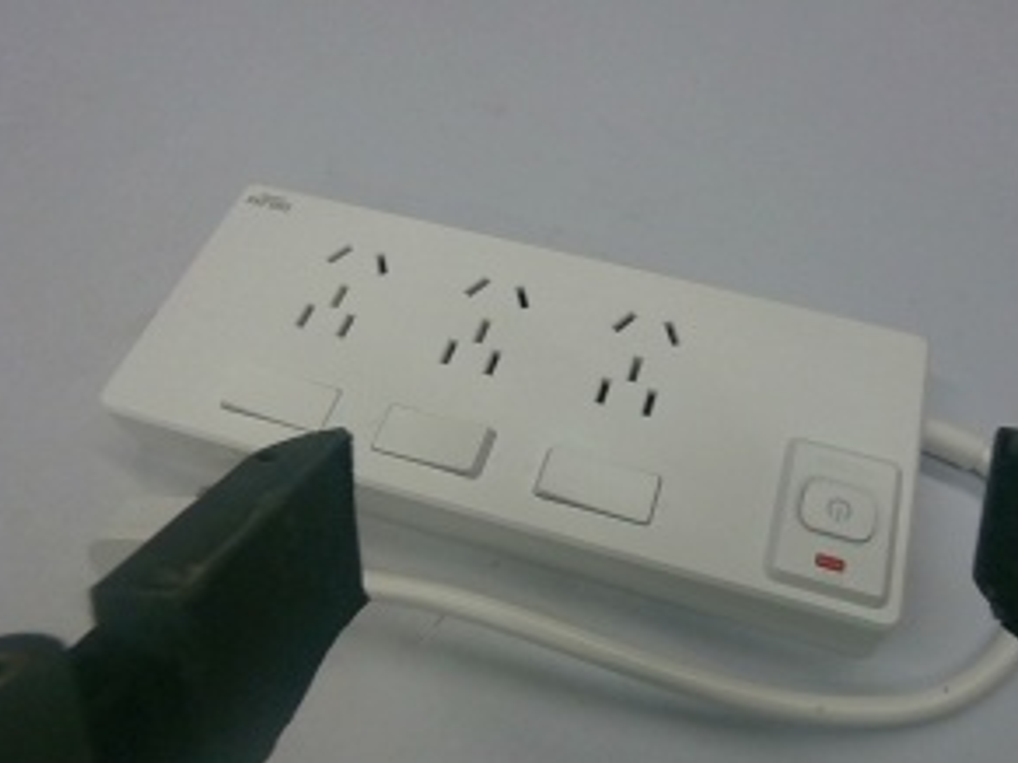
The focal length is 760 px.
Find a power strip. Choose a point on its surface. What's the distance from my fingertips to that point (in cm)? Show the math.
Where the fingertips would meet: pixel (657, 463), depth ≈ 11.2 cm
Power strip: pixel (641, 428), depth ≈ 19.8 cm
Ahead = object depth − fingertip depth = 19.8 − 11.2 = 8.6 cm
Right of the fingertips ≈ 0.3 cm
Down from the fingertips ≈ -0.4 cm
Straight-line distance = √(ahead² + right² + down²) = √(8.6² + 0.3² + (-0.4)²) = 8.6 cm
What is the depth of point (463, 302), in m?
0.217
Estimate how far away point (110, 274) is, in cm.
25.3
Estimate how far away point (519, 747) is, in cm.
18.3
